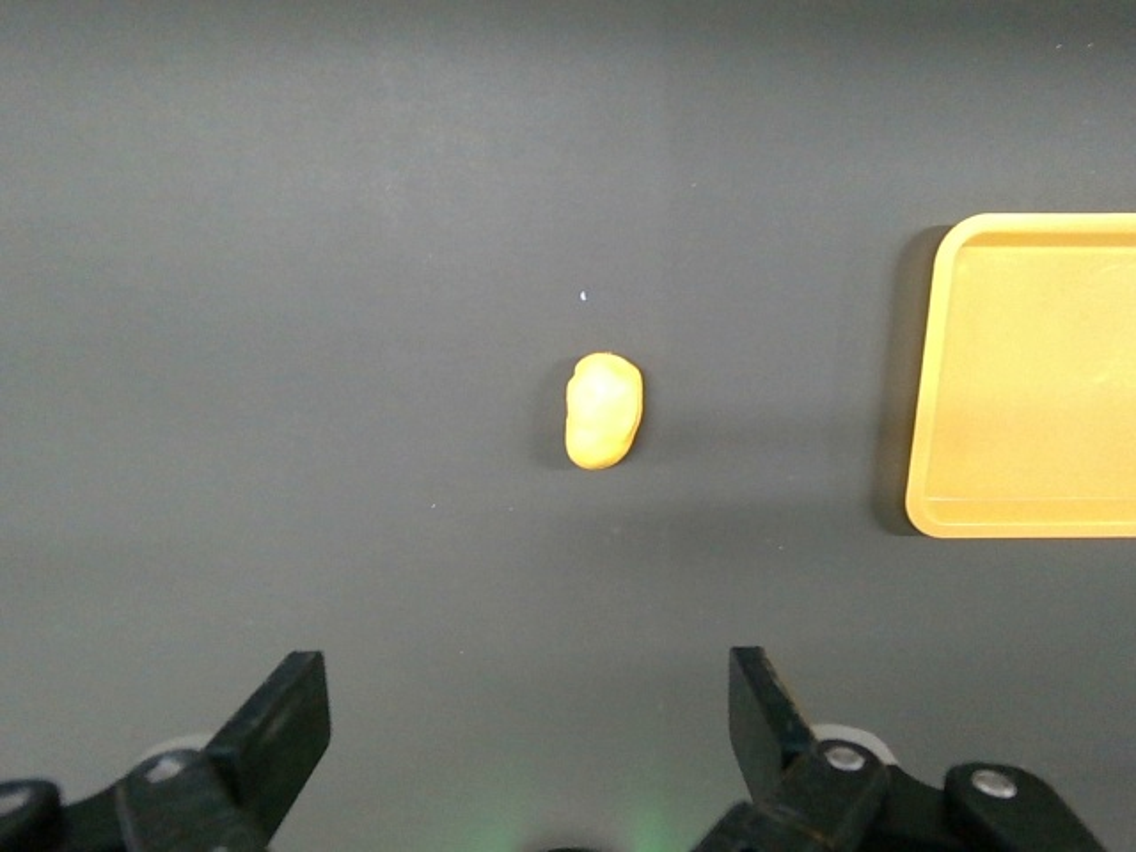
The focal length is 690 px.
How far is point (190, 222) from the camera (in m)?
0.542
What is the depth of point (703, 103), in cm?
52.3
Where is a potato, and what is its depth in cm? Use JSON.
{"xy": [602, 410], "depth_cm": 52.3}
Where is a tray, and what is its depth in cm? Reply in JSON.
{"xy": [1030, 515], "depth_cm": 58.7}
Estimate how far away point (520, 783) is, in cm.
66.8
